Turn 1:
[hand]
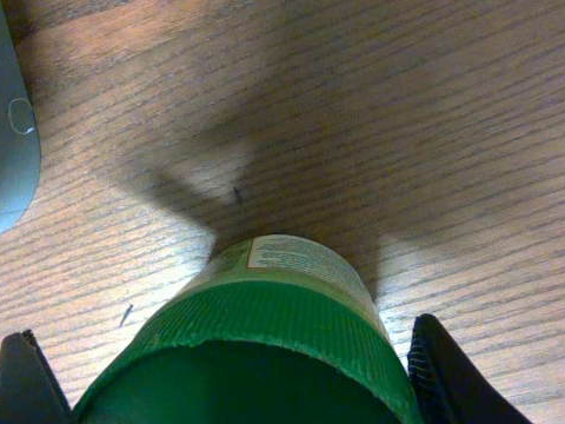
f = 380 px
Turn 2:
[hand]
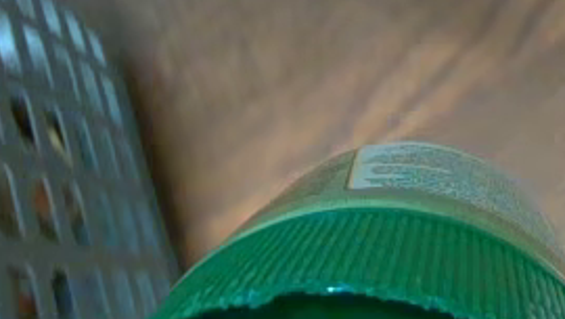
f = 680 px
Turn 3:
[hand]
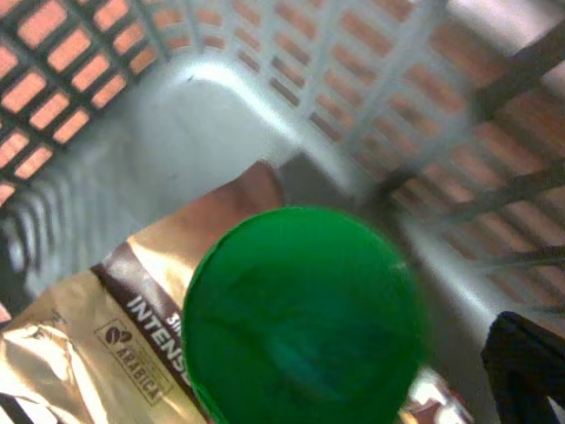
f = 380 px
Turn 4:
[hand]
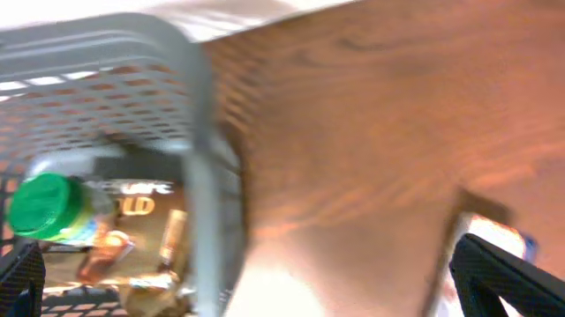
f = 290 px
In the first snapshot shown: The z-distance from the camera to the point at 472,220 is 13 cm.
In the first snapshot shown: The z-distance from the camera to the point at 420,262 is 13 cm.
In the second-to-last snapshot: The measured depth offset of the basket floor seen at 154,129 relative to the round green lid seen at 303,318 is 17 cm.
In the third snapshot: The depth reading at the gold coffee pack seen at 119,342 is 15 cm.
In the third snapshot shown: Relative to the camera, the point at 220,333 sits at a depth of 11 cm.
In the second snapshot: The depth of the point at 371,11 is 39 cm.
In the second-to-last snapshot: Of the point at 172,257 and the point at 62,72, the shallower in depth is the point at 172,257.
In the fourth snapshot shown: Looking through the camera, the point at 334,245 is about 43 cm away.
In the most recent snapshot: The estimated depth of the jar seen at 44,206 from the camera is 29 cm.
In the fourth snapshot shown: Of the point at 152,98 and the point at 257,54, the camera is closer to the point at 152,98.
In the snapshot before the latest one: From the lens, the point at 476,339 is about 26 cm away.
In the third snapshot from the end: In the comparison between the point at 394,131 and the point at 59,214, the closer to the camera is the point at 59,214.
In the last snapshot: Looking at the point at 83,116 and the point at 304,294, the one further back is the point at 304,294.
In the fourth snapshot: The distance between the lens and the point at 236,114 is 48 cm.
